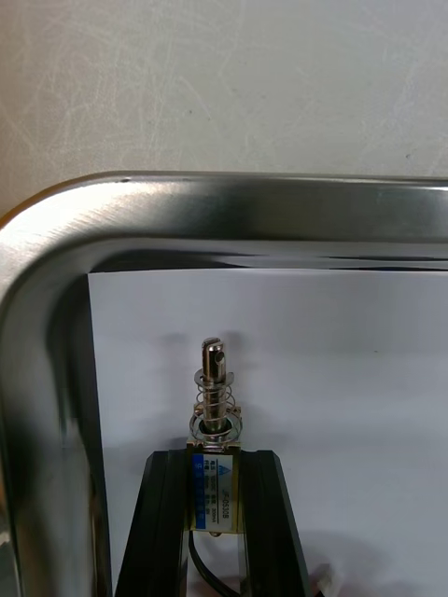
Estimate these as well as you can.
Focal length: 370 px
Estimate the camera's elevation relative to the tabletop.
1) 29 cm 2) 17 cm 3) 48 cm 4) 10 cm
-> 4
